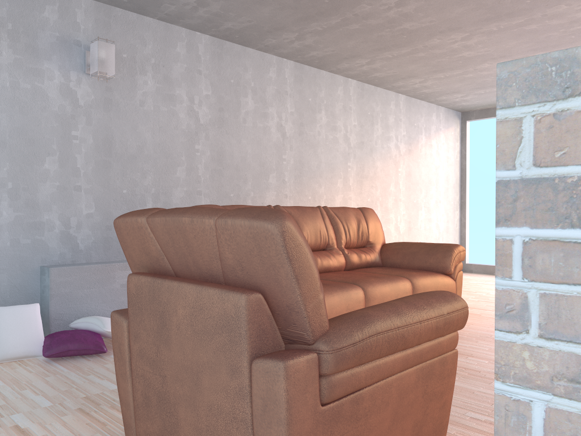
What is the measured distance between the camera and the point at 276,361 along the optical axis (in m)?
1.20

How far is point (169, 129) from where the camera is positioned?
4174 millimetres

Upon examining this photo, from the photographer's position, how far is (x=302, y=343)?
1307mm

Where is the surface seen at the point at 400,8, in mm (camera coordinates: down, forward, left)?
(-1600, 3851, -840)

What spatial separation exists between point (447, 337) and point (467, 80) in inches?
194

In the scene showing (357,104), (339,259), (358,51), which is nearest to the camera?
(339,259)

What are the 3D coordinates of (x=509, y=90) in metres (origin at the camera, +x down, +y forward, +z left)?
(-0.13, 0.51, -0.22)

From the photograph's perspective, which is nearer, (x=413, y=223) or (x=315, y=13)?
(x=315, y=13)

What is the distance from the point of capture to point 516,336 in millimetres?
501

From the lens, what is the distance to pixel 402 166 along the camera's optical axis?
6.64 m

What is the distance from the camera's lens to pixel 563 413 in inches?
18.6

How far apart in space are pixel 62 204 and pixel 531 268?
3.60m

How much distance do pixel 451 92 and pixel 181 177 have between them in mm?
3977

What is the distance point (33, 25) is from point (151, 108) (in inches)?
38.7

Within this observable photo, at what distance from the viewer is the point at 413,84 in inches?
241

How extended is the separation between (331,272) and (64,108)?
2.27 metres

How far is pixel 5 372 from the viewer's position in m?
2.84

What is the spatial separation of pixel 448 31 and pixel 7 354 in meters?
4.11

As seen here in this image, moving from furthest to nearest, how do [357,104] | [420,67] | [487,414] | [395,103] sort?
[395,103]
[357,104]
[420,67]
[487,414]

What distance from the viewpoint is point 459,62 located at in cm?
520

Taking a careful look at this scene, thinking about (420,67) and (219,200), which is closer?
(219,200)

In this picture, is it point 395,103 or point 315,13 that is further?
point 395,103

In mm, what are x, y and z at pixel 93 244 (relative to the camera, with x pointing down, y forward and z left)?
(195, 3727, 1461)
